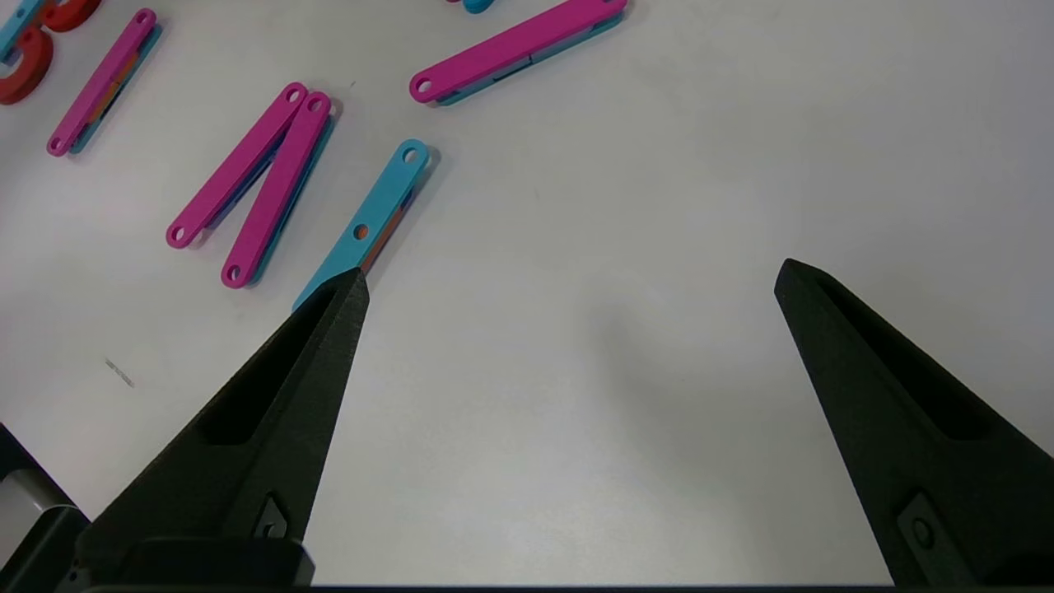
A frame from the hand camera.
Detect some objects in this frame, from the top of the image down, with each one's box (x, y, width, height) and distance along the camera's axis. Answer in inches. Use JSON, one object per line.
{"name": "pink plastic strip", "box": [409, 0, 218, 103], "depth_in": 12.0}
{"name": "pink plastic strip", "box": [47, 8, 110, 148], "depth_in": 15.5}
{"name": "red curved plastic piece", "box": [0, 26, 54, 79], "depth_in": 17.4}
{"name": "pink plastic strip", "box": [166, 82, 142, 167], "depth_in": 13.0}
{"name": "pink plastic strip", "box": [221, 92, 110, 196], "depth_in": 12.4}
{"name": "blue plastic strip", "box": [293, 139, 136, 172], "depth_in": 11.5}

